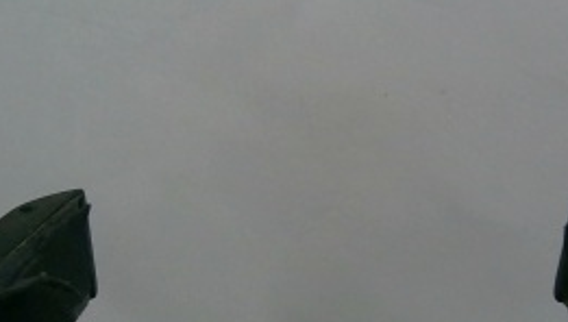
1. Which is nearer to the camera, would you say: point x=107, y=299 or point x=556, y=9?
Point x=107, y=299 is nearer the lens.
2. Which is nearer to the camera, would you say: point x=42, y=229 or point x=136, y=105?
Point x=42, y=229 is nearer the lens.
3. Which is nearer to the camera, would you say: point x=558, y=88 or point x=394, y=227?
Point x=394, y=227 is nearer the lens.
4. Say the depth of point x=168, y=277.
16.8 centimeters, roughly.
